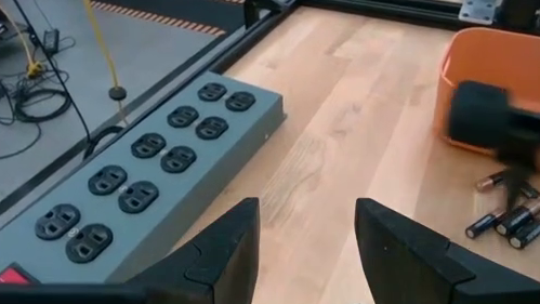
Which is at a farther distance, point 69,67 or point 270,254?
point 69,67

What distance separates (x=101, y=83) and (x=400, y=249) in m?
2.315

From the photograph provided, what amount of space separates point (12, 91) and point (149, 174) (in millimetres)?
2289

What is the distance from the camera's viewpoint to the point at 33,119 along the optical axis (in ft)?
6.147

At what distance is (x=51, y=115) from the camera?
1.892 m

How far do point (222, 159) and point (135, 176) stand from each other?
0.079m

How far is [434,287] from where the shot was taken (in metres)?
0.063

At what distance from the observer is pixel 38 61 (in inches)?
91.91

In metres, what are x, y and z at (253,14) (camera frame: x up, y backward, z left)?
(0.245, -0.625, 0.028)

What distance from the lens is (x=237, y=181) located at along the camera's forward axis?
36.0 centimetres

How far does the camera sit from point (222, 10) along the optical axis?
107.83 inches

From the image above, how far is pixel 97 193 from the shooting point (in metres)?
0.304

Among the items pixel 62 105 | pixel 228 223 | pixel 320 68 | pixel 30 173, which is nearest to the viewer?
pixel 228 223

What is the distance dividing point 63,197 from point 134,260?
91mm

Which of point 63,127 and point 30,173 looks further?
point 63,127

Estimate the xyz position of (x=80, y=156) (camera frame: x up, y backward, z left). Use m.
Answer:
(-0.020, -1.671, 0.891)

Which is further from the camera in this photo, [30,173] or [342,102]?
[30,173]

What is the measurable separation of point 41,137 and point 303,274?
6.279 ft

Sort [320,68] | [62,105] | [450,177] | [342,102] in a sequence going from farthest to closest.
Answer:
1. [62,105]
2. [320,68]
3. [342,102]
4. [450,177]

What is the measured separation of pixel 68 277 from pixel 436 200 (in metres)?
0.313

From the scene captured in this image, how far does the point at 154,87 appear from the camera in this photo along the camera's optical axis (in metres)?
2.042

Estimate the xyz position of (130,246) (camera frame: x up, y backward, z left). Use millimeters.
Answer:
(-71, -268, 106)

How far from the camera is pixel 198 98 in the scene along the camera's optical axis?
1.308ft
